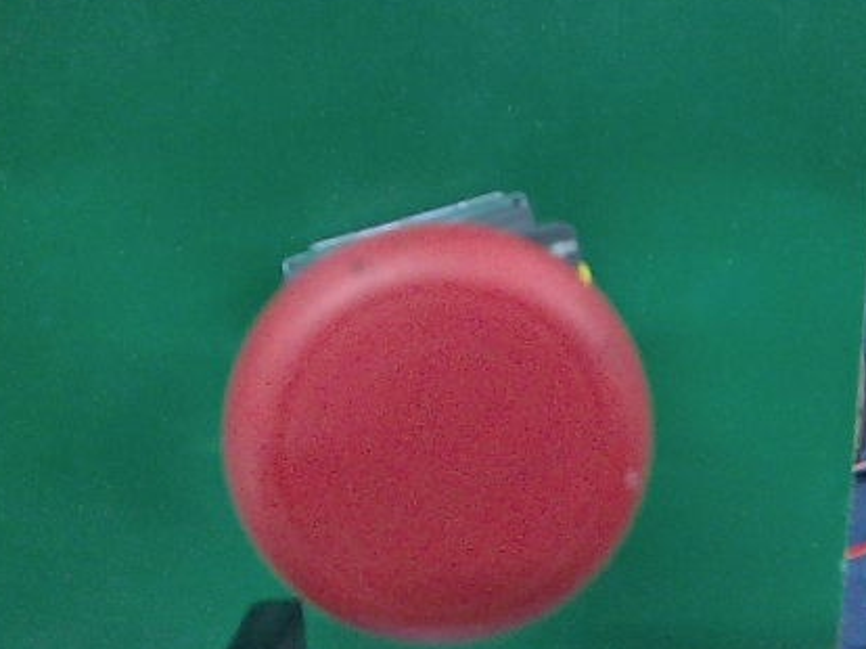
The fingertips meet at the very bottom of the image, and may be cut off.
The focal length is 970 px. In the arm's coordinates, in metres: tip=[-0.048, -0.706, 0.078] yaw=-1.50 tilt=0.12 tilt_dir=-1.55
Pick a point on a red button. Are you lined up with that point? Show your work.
Red button: at (440, 415)
Spot straight below the gripper: (576, 602)
Offset right in the image ≈ -0.023 m
Offset up in the image ≈ 0.043 m
Image right, in the arm's axes = (cos(yaw), sin(yaw)) = (cos(-1.50), sin(-1.50)) = (0.071, -0.997)
Image up, in the arm's axes = (-sin(yaw), cos(yaw)) = (0.997, 0.071)
Move = offset right × image right + offset up × image up = -0.023 × (0.071, -0.997) + 0.043 × (0.997, 0.071) = (0.041, 0.026) m
New position = tip + move = (-0.048, -0.706) + (0.041, 0.026) = (-0.007, -0.680) m
Length of the move = √(0.041² + 0.026²) = 0.049 m
Lined up (within 0.02 m)? 0.049 ≥ 0.02, so no
